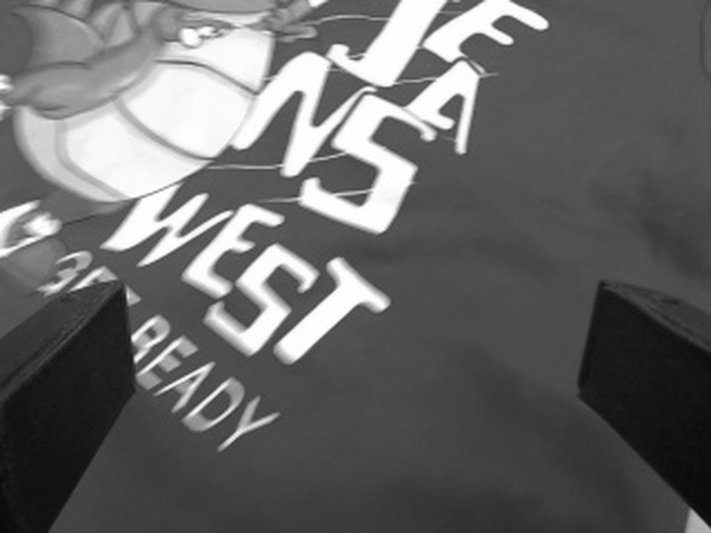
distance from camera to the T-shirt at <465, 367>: 125 mm
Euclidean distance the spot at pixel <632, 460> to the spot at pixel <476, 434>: 36 mm
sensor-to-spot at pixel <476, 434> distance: 118 mm
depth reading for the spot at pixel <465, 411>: 120 mm
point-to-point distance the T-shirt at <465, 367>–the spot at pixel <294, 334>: 44 mm
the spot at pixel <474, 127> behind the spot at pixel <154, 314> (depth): 39 mm
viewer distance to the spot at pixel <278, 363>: 120 mm
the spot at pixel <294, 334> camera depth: 124 mm
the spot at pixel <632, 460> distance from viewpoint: 118 mm
